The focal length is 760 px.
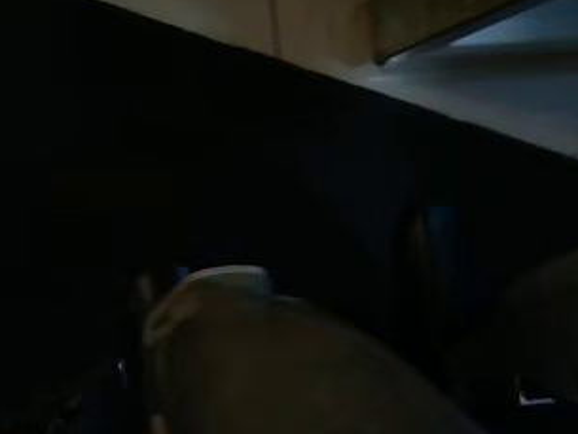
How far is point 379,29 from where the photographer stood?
59.2 cm

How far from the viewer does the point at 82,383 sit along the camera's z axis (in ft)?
0.316

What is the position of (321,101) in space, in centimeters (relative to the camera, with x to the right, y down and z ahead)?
(2.6, -9.1, 60.8)

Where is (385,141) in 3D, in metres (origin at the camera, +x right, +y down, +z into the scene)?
(0.079, -0.061, 0.616)

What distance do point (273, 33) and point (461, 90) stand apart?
0.163 m

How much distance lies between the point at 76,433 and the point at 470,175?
57.4 cm

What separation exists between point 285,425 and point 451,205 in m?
0.518

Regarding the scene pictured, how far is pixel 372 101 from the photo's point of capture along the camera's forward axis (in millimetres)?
619

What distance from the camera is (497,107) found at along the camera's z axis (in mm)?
646

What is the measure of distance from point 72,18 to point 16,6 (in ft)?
0.130

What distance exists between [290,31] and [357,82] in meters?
0.066

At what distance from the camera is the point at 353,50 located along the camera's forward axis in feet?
2.025

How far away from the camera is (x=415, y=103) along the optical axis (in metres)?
0.627

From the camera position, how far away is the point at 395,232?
2.029ft

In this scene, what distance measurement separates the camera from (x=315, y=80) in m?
0.609

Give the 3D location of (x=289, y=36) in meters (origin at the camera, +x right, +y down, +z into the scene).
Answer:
(0.000, -0.140, 0.606)

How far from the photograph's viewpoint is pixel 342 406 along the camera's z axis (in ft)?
0.424

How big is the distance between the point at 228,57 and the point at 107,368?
51.0cm
